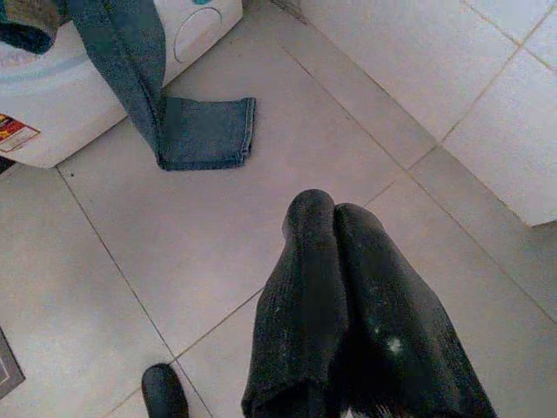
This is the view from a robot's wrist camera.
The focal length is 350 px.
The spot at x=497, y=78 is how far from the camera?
0.527 m

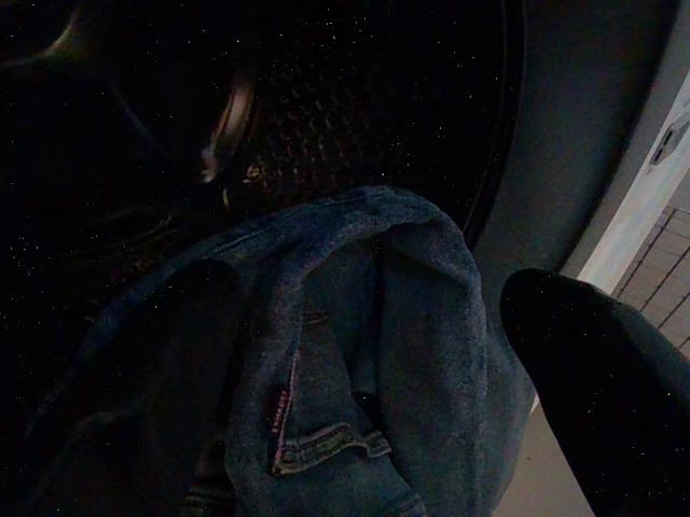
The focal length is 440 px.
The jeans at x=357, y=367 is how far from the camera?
0.215 m

